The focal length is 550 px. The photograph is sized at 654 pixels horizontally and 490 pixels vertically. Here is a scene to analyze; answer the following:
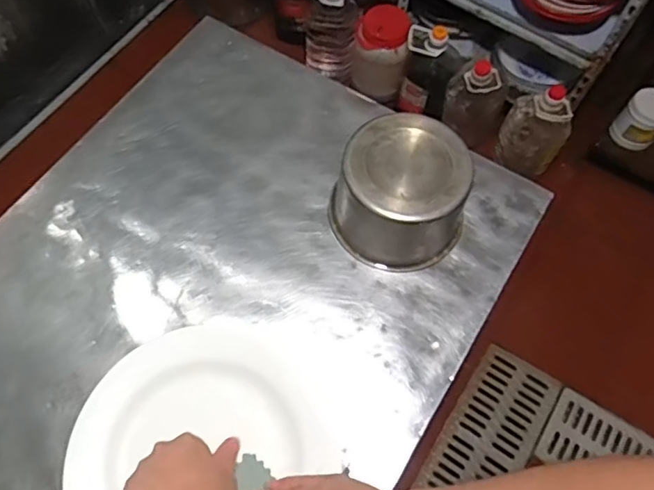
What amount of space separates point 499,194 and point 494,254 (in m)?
0.09

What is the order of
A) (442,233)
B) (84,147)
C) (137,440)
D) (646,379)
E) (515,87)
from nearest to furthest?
(137,440) → (442,233) → (84,147) → (515,87) → (646,379)

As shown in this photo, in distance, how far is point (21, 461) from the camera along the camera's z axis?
0.60m

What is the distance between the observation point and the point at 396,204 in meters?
0.63

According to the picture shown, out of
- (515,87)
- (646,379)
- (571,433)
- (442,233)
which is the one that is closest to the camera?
(442,233)

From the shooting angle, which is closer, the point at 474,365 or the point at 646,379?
the point at 474,365

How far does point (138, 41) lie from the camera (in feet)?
6.89

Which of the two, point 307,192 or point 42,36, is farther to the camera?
point 42,36

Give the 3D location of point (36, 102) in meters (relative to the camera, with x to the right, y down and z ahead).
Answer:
(-0.993, -0.488, 1.858)

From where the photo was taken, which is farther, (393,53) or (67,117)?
(67,117)

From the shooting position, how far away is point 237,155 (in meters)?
0.77

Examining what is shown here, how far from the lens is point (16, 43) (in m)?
1.70

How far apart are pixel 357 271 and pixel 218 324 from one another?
185mm

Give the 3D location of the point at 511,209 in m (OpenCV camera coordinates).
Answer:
(0.247, -0.048, 0.750)

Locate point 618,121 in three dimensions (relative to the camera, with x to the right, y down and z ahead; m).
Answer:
(0.858, -0.363, 1.652)

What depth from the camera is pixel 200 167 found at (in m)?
0.77

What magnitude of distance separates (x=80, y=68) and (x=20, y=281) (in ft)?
5.06

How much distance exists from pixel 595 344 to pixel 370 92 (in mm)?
1140

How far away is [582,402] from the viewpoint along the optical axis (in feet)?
4.82

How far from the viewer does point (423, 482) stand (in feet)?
4.57

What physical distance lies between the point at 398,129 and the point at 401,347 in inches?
10.24

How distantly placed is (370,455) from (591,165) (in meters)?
1.50

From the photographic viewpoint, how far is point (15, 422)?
61.8 centimetres
